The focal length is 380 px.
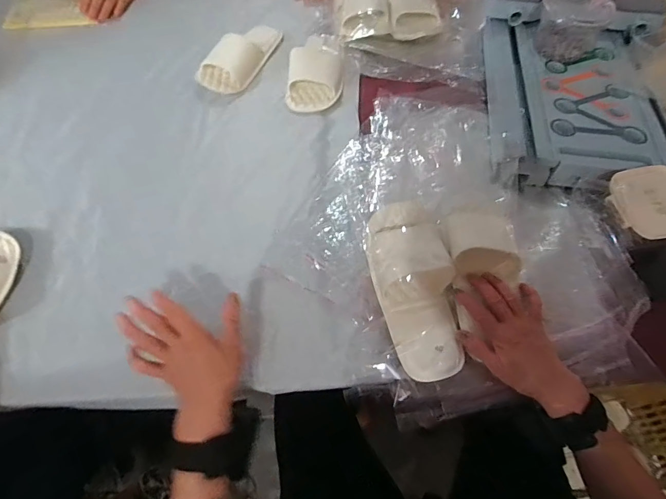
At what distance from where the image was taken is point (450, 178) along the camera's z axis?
0.602 meters

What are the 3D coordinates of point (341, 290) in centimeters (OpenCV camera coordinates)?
(1.3, 5.6, 52.1)

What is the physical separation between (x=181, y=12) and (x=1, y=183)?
1.897ft

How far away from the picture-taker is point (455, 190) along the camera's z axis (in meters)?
0.598

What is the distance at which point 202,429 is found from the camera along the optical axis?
1.258 feet

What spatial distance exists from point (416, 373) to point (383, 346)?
0.170 feet

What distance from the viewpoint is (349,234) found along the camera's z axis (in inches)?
21.77

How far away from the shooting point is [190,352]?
423 millimetres

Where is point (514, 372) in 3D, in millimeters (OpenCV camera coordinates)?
(214, 145, 431)

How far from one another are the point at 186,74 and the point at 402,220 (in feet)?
1.951

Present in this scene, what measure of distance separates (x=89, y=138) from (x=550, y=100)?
817 mm

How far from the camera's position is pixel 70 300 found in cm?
55.5

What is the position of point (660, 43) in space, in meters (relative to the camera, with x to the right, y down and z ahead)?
(0.569, -0.358, 0.621)

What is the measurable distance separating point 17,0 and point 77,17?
0.173 metres

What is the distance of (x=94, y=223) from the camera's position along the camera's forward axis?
612 millimetres

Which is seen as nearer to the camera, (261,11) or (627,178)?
(627,178)

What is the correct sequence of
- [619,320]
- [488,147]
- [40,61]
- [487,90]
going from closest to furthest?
1. [619,320]
2. [488,147]
3. [487,90]
4. [40,61]

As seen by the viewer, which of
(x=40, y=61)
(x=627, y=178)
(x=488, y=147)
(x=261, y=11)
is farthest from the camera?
(x=261, y=11)

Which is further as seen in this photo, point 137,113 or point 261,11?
point 261,11

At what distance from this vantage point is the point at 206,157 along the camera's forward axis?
703mm

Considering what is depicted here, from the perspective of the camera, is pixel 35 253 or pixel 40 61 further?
pixel 40 61

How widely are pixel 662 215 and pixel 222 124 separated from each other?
0.734 meters

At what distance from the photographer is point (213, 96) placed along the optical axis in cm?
75.5
